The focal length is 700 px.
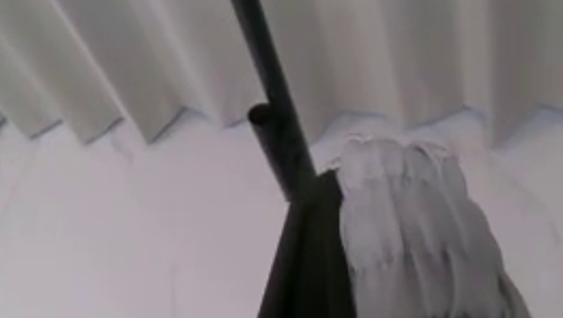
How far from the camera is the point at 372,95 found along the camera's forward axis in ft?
5.02

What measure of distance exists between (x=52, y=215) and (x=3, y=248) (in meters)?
0.14

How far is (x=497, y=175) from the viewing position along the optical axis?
142.2 cm

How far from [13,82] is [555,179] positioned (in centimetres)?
122.2

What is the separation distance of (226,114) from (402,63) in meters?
0.46

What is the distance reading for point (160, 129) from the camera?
1699mm

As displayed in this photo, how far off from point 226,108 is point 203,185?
7.49 inches

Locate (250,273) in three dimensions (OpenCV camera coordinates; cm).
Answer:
(-6.1, 23.8, 141.6)

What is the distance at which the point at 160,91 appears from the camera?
1633 millimetres

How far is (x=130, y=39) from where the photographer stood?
1507 millimetres

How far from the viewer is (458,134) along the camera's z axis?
149.7 centimetres

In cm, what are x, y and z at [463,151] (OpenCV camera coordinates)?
(37.6, -1.3, 143.3)

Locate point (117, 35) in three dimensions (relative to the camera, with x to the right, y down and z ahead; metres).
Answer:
(-0.341, -0.256, 1.484)

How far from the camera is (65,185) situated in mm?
1696

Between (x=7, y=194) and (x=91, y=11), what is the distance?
0.57 metres

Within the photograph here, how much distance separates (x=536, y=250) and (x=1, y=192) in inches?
49.56

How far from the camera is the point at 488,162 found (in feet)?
4.74

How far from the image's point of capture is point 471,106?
1.47m
